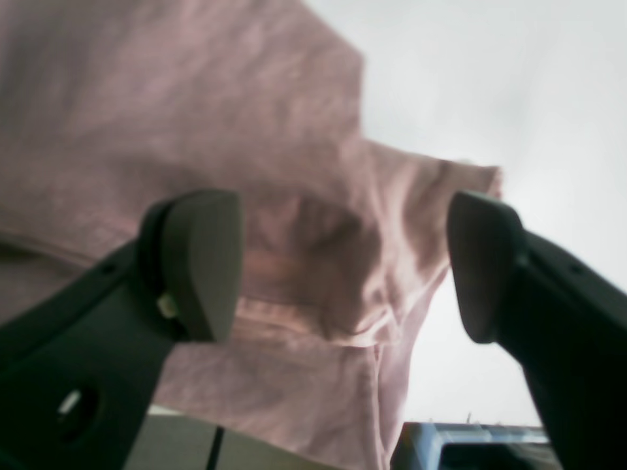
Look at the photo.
Prompt: Checking: how far is point <275, 429> from my camera right now? Report lengths in millimeters. No need to be exact. Just the number.
Response: 199

Prompt: Which is closer: point <127, 289>, point <177, 76>?
Response: point <127, 289>

Prompt: Tell me how far into the scene point <294, 263> sits, measured from the camera. Report lengths in millimeters. No need to be exact. Just the number.
Response: 183

Prompt: camera to point <623, 260> distance pls
Report lengths in millimeters. No need to be exact. Just the number.
Response: 201

Prompt: What's the distance from my viewpoint to point <121, 158>? Report lengths in millimeters. No need to be exact. Just the number.
Response: 169

